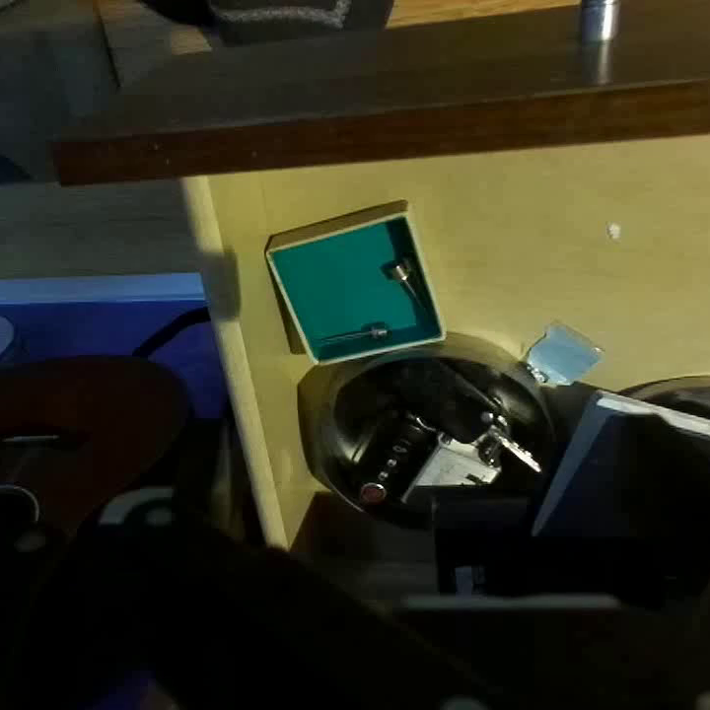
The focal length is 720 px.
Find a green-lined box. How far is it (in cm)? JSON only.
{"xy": [342, 281], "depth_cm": 36.7}
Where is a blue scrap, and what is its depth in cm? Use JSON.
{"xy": [563, 353], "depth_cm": 37.2}
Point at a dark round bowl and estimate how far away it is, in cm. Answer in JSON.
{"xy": [342, 424], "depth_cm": 42.0}
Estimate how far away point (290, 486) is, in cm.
40.3
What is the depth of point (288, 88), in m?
0.25
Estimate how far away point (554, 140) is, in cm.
20.1
